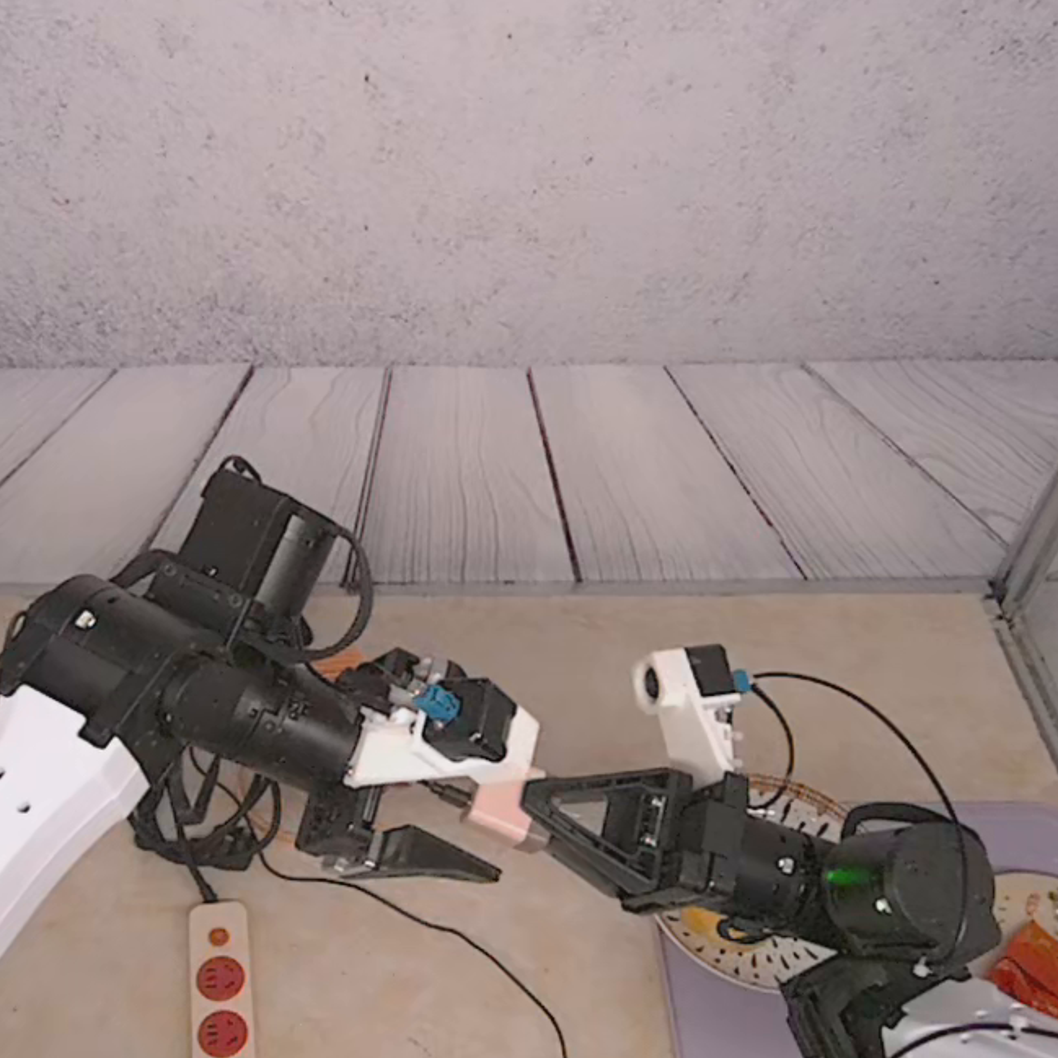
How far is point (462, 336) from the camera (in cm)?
105.4
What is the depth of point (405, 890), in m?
1.022
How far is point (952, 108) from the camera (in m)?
0.913
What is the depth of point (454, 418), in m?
1.121
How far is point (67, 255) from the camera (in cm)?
100.2
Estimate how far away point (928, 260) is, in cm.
100.6
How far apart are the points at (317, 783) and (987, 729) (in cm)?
79.1
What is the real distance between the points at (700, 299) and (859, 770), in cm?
43.5
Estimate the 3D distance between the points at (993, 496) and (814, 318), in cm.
29.6
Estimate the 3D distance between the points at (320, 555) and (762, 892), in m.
0.290
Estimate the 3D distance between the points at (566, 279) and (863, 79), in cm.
25.4
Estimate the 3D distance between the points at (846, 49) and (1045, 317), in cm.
31.8
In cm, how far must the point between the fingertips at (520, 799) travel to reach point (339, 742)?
11.2
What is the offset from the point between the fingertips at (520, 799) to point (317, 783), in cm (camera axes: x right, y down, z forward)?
-10.4, -1.2, -4.6
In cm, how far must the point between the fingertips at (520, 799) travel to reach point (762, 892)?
13.5
